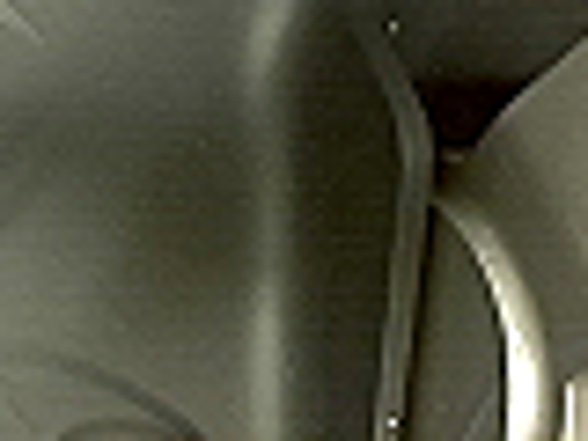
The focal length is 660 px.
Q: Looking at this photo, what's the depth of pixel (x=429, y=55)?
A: 10.4in
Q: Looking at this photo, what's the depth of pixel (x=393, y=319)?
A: 8.0in
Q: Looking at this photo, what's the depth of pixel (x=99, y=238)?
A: 8.1in
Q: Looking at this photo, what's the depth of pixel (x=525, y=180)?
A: 6.8in
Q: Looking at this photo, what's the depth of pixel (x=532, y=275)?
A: 6.7in
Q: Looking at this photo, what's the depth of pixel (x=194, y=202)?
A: 8.4in
